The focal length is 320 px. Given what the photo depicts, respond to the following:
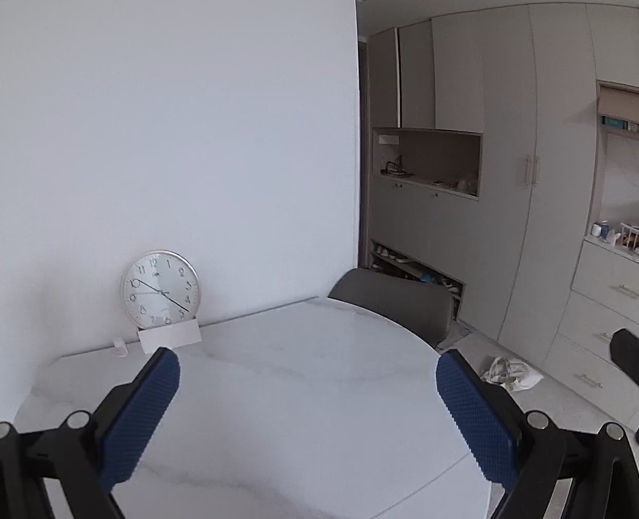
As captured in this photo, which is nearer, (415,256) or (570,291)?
(570,291)

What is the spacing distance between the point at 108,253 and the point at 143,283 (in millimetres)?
142

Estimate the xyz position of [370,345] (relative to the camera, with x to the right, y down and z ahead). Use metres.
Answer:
(0.153, 0.256, 0.925)

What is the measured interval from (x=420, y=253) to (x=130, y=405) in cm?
259.5

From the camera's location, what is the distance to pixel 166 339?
866 millimetres

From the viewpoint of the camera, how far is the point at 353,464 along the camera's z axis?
0.549 m

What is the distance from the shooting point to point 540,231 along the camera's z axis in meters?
1.537

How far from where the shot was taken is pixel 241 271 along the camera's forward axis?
3.367 feet

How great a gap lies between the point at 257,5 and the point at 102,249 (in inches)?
34.36

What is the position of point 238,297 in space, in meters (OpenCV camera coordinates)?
(-0.272, 0.126, 1.047)

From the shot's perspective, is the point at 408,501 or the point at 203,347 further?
the point at 203,347

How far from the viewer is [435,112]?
203.7cm

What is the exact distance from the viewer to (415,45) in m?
1.977

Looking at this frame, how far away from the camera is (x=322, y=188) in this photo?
108.3 centimetres

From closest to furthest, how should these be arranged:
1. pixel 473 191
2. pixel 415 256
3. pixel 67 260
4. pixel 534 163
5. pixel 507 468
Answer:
pixel 507 468, pixel 67 260, pixel 534 163, pixel 473 191, pixel 415 256

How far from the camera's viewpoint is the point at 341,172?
3.608 feet

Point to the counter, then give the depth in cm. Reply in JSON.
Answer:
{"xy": [303, 397], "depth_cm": 73.1}

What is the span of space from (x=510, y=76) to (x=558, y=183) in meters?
0.695
